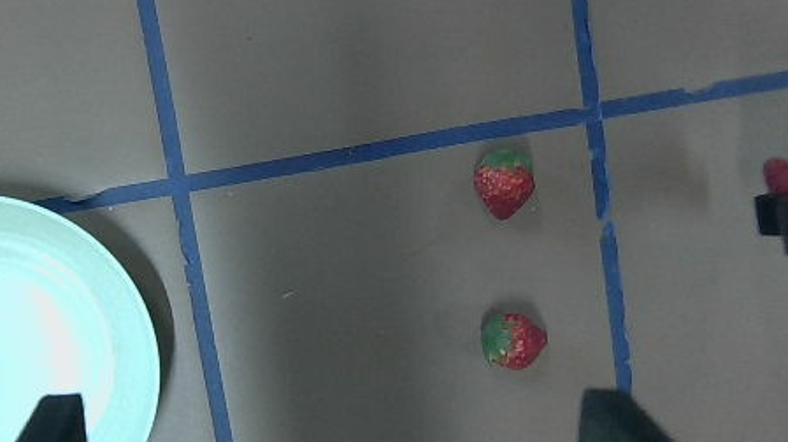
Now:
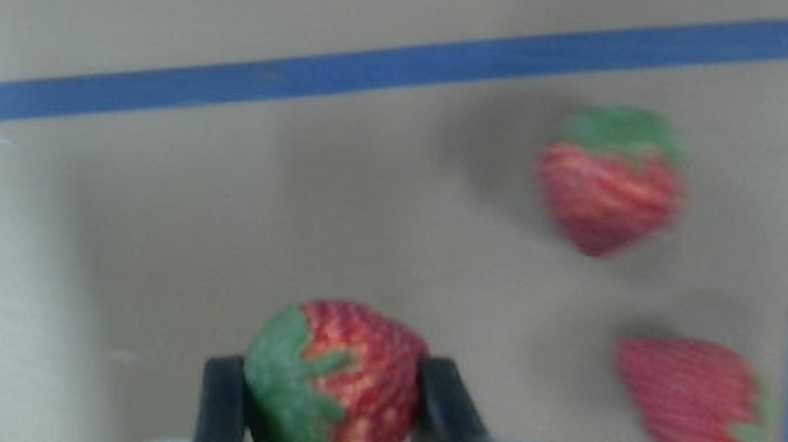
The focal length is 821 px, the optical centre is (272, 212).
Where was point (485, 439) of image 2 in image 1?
on the gripper
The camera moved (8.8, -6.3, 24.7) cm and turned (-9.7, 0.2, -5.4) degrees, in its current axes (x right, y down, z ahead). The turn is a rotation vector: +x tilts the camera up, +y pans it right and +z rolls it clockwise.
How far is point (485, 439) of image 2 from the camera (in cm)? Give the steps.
In image 1: it moves with the camera, so can't triangulate
Estimated depth ~ 12.4 cm
